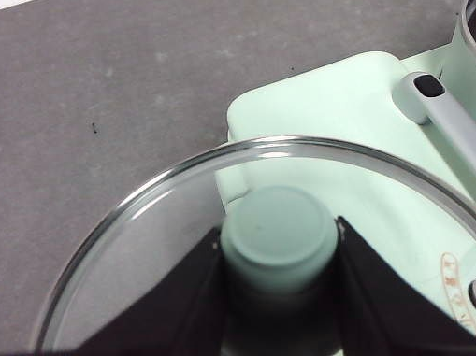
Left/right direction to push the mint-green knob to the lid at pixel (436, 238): right.
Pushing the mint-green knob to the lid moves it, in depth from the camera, farther
